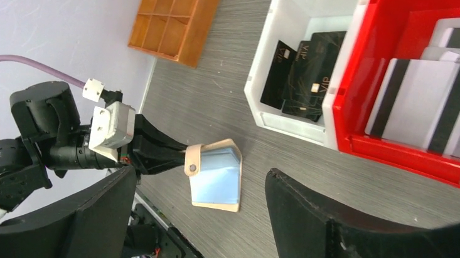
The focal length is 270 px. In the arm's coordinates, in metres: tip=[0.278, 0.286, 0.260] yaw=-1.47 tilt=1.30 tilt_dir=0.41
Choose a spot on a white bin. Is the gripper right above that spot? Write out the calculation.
White bin: pixel (309, 10)
Spot straight below the gripper: (357, 197)
Gap right in the picture ≈ -0.011 m
Gap up in the picture ≈ 0.245 m
Picture right, in the arm's axes = (cos(yaw), sin(yaw)) = (cos(-1.47), sin(-1.47)) = (0.101, -0.995)
Picture up, in the arm's axes = (-sin(yaw), cos(yaw)) = (0.995, 0.101)
Move = gap right × picture right + gap up × picture up = -0.011 × (0.101, -0.995) + 0.245 × (0.995, 0.101) = (0.243, 0.036) m
Target = tip + move = (0.278, 0.286) + (0.243, 0.036) = (0.521, 0.322) m
Length of the move = √(0.243² + 0.036²) = 0.246 m
Lined up (within 0.02 m)? 0.246 ≥ 0.02, so no
